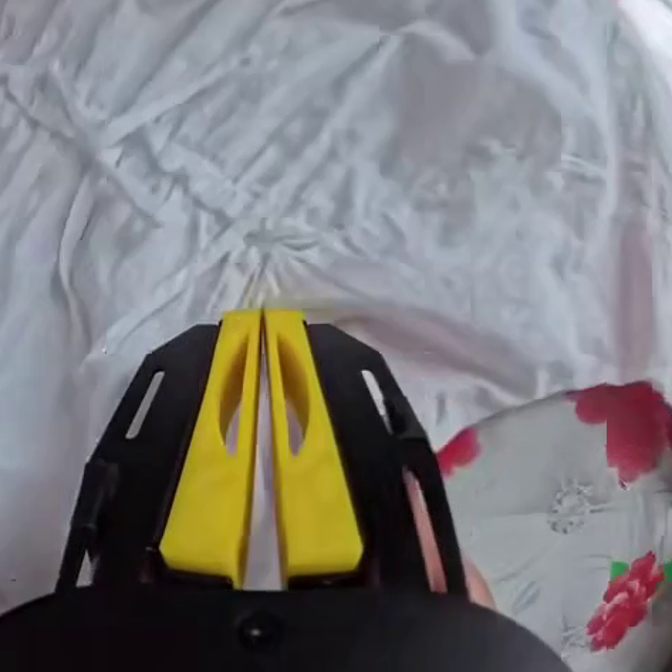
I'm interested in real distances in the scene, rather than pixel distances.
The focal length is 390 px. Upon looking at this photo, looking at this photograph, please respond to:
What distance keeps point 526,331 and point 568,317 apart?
0.101 ft

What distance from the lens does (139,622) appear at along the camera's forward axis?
41mm

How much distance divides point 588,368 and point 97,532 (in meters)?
0.220

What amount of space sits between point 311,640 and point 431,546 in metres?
0.028

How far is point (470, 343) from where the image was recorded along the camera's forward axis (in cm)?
18.0

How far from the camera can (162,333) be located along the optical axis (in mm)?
165

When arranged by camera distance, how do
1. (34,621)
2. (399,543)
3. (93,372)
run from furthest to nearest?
(93,372), (399,543), (34,621)

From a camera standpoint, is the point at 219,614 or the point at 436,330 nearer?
the point at 219,614

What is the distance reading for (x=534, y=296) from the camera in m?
0.187

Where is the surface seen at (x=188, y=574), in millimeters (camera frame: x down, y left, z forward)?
(40, 23, 56)

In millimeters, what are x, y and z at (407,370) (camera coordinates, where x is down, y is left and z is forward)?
(16, -33, 183)

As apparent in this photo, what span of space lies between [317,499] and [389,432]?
2.3 cm

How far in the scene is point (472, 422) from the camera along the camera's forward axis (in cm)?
18.9

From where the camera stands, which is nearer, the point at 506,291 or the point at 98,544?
the point at 98,544

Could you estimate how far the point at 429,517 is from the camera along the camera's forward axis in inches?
2.69

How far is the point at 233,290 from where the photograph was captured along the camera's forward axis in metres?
0.170

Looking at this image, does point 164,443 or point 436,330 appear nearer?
point 164,443

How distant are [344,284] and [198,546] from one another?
5.23 inches

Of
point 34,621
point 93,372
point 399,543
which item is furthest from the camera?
point 93,372

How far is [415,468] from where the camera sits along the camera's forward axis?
2.98 inches

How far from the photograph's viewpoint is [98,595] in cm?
4.3

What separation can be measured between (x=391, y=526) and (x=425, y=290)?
0.128m

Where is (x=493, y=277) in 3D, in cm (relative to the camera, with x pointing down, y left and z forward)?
(-2.7, -7.6, 18.4)
